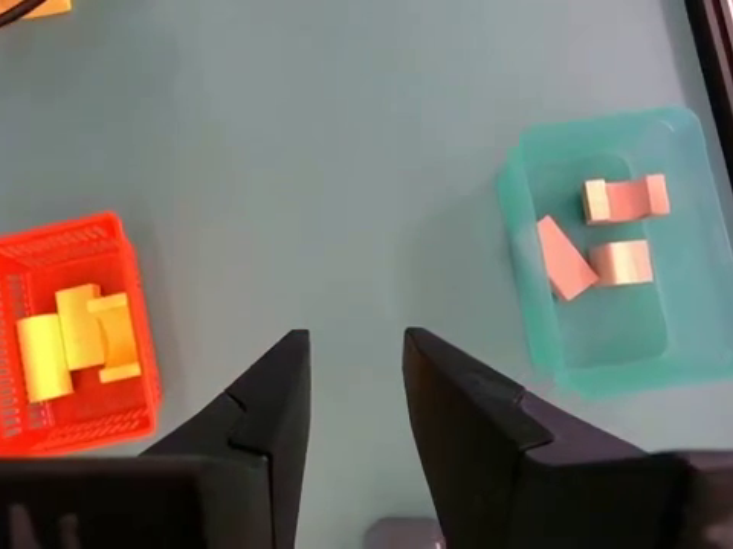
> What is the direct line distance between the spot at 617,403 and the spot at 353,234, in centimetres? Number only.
24.0
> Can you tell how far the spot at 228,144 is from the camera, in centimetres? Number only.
39.5
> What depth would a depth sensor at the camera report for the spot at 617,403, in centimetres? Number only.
39.6
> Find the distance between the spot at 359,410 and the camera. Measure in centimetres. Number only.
37.8
